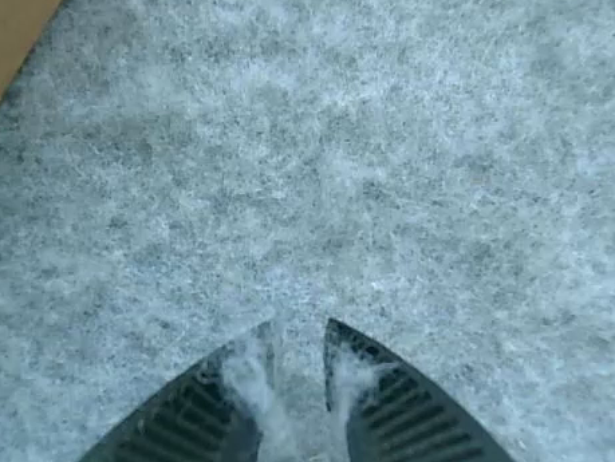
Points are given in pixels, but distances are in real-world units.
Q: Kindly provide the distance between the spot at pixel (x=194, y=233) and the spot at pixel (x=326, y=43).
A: 5.3 centimeters
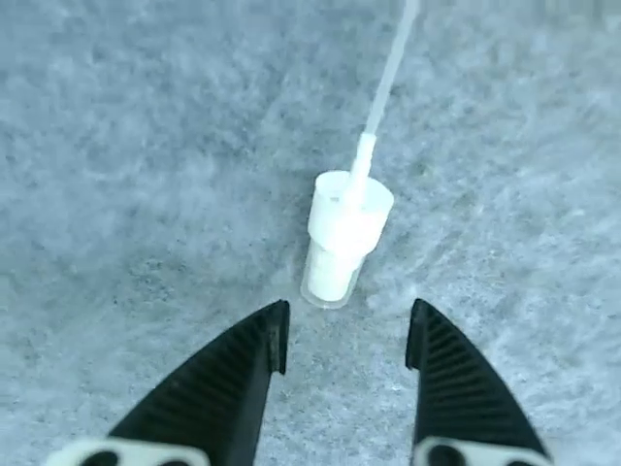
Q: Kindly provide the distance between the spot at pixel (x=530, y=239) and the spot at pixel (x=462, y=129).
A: 4.6 centimeters
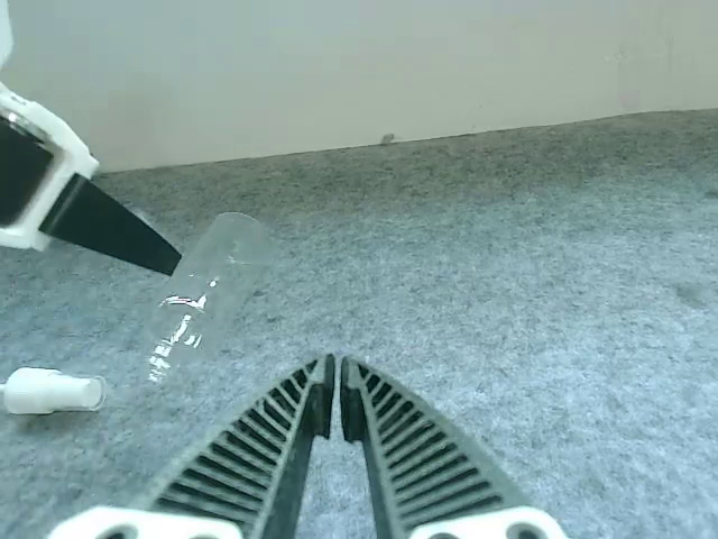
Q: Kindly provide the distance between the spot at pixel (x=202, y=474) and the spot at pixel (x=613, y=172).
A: 36.4 centimeters
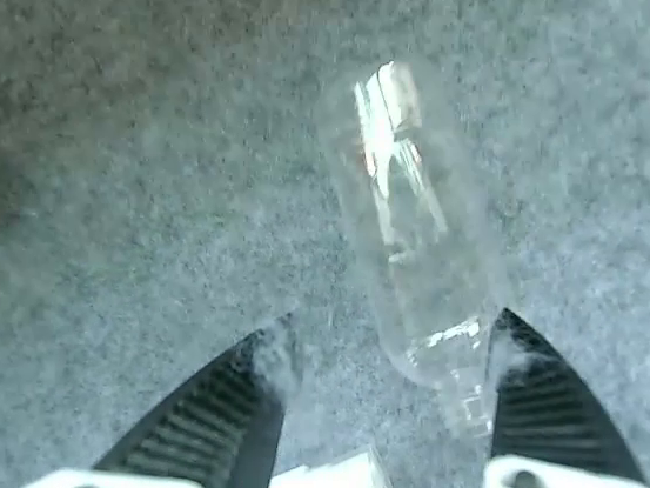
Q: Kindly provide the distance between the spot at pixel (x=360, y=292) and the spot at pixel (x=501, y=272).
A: 4.8 centimeters
